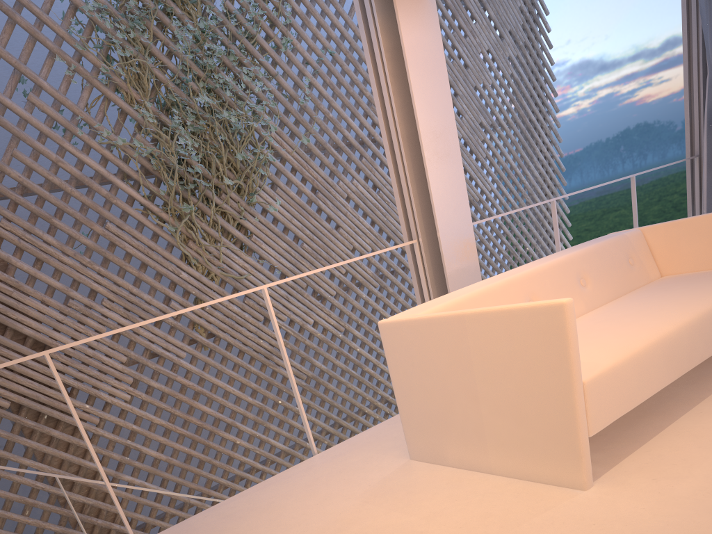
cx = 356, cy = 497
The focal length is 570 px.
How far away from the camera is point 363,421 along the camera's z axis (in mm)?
3721

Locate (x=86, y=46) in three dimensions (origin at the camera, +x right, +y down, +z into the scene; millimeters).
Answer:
(-1119, -1869, 2376)

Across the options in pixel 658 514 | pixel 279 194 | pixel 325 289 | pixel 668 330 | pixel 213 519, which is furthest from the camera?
pixel 325 289

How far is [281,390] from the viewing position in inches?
130

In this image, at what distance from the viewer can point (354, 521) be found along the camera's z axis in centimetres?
121

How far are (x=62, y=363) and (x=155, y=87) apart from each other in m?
1.34

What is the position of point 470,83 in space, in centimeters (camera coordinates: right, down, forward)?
(81, -292, 403)

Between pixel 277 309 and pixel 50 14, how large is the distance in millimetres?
2369

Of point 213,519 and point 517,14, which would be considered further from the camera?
point 517,14

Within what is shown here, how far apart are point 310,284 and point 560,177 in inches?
119

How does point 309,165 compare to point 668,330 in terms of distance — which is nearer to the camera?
point 668,330

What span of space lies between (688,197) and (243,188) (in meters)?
2.20

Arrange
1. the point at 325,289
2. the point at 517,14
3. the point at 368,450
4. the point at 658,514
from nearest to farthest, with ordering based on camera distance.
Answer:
the point at 658,514 → the point at 368,450 → the point at 325,289 → the point at 517,14

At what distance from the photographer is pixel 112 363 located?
2.62 metres

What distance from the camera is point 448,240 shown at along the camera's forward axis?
1.73 m

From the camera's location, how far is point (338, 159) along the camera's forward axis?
3.34 m

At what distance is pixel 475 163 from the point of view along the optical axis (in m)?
4.16

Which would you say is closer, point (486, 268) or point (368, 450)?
point (368, 450)

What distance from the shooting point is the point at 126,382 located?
268 centimetres

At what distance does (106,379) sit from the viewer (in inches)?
103

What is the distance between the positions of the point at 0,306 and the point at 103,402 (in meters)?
1.75

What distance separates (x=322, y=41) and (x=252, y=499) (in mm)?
3042

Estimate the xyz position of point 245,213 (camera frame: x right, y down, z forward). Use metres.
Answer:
(-0.57, -1.47, 2.98)
